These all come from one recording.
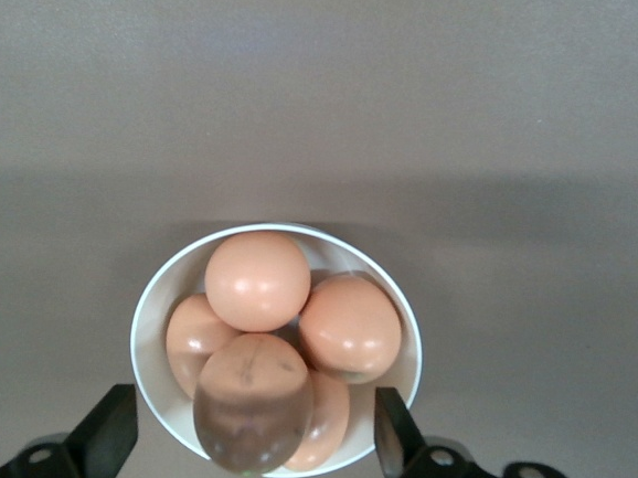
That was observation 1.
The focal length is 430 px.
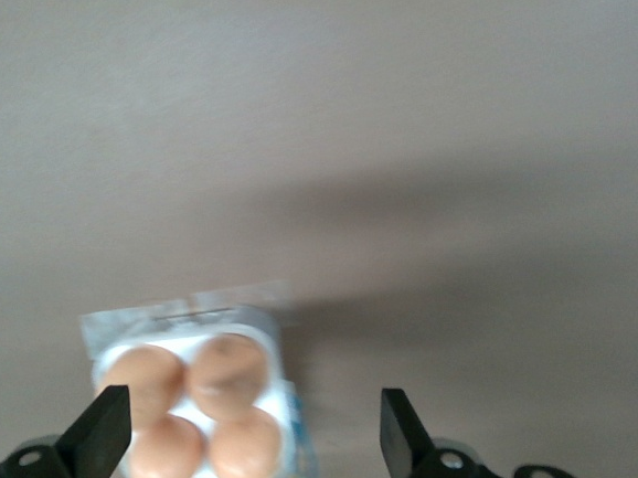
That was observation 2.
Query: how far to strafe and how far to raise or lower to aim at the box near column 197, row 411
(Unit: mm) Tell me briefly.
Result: Approximately 38 mm to the left and 40 mm down.
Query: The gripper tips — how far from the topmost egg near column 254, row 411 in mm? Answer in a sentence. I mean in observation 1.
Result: Distance is 24 mm.
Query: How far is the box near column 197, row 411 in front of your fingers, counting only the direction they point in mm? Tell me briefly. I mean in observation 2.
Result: 63 mm from the fingertips.
